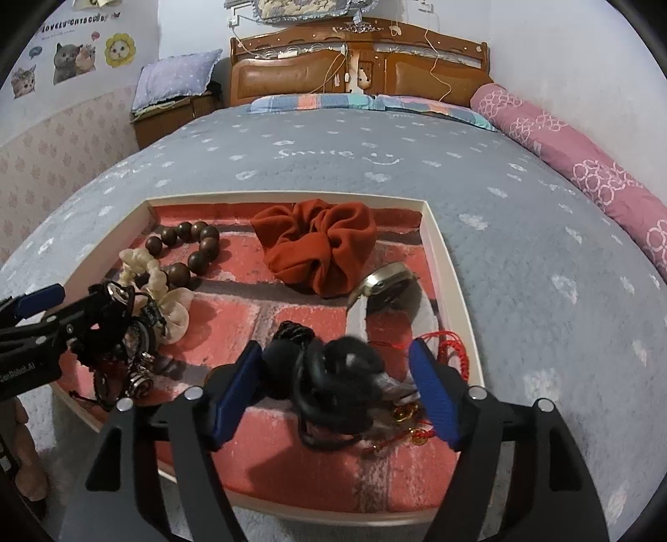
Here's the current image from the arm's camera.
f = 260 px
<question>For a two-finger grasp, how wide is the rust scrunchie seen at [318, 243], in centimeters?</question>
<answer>8.4 centimeters.</answer>
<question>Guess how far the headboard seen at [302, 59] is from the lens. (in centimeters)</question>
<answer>119.9 centimeters.</answer>
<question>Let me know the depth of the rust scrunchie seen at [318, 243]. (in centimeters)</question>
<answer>16.8 centimeters.</answer>
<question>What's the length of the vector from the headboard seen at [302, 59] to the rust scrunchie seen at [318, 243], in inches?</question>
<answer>66.9 inches.</answer>
